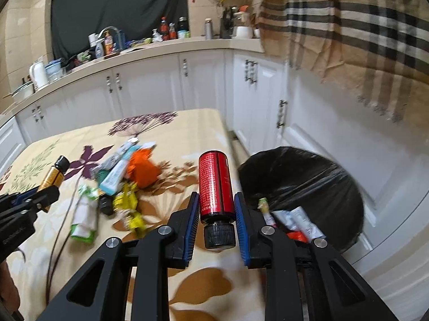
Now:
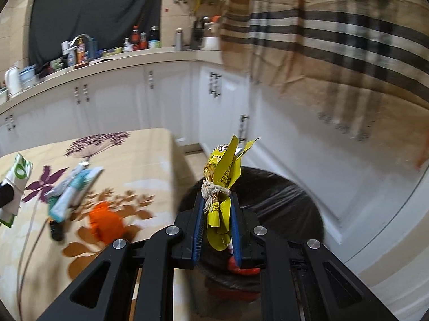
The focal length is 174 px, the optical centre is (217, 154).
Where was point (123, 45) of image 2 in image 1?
[152, 36]
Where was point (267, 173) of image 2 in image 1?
[311, 154]
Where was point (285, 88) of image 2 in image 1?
[326, 73]
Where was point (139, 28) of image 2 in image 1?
[167, 19]
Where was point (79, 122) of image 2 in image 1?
[111, 110]
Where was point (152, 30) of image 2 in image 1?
[180, 21]
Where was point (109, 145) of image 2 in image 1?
[157, 124]
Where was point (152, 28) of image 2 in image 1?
[180, 19]
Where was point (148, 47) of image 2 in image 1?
[177, 37]
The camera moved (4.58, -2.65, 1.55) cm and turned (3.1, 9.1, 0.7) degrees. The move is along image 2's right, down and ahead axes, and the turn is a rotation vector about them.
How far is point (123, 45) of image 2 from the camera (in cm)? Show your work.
Match in image 1: (152, 36)
Lens distortion: too large to triangulate
Depth ≈ 116.7 cm
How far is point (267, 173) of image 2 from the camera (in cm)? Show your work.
Match in image 1: (311, 154)
Lens distortion: too large to triangulate
Depth ≈ 38.8 cm
